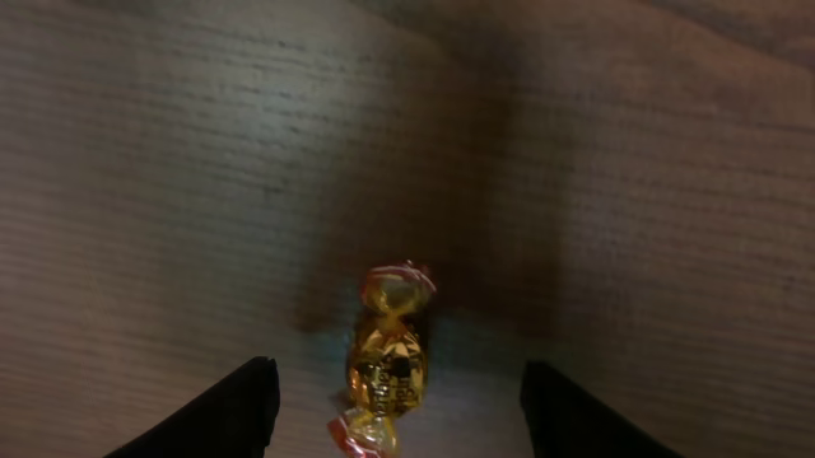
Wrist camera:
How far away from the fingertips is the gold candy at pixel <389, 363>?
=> 0.5 centimetres
